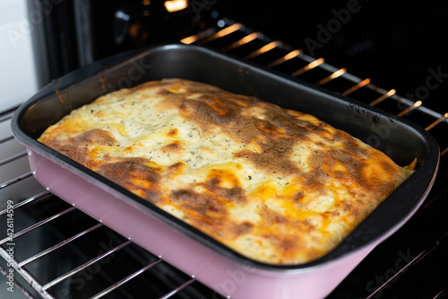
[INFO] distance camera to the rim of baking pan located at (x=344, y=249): 657 mm
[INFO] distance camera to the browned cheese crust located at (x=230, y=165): 760 mm
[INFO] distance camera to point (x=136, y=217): 721 mm
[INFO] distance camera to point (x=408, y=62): 923 mm
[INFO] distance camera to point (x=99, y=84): 871 mm
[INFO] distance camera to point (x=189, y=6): 984 mm
